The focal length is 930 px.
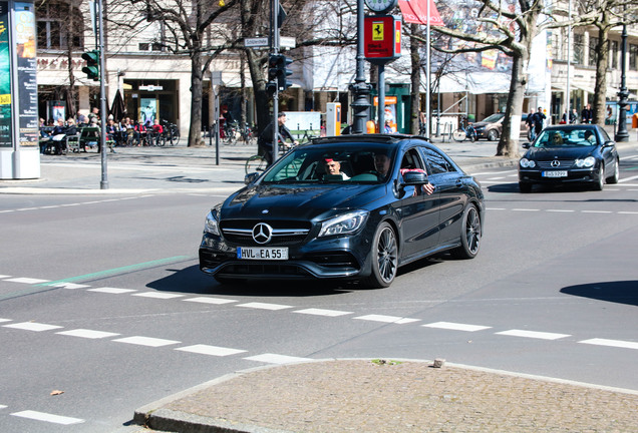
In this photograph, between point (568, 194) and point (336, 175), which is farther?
point (568, 194)

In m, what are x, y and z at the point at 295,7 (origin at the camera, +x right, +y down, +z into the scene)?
(-0.84, -7.43, 33.06)

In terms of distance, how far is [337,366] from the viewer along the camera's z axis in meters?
5.99

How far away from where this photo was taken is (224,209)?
30.6 feet

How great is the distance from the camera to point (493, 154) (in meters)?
36.9

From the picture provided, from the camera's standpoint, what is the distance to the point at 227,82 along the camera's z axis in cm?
6081

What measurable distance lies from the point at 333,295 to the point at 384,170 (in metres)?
1.61

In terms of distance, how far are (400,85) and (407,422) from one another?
40213 mm

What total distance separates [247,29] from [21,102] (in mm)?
9345

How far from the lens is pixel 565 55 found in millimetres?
70938

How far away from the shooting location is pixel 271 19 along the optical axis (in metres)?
24.5

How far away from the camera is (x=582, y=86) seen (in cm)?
7225

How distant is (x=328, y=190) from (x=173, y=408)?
469 cm

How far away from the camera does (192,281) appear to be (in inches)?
399

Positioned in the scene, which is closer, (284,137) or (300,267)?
(300,267)

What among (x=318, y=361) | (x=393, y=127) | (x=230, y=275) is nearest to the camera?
(x=318, y=361)

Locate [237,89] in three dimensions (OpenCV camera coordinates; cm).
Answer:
(-513, -796, 5844)

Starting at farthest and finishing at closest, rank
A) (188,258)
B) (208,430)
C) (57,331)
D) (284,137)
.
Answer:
(284,137) → (188,258) → (57,331) → (208,430)

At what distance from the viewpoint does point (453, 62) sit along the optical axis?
54875 millimetres

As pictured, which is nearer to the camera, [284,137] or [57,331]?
[57,331]

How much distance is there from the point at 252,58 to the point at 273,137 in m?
9.55

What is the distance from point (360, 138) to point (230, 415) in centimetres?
614

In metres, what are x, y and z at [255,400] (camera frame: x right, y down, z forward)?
(-0.35, 1.02, 5.17)
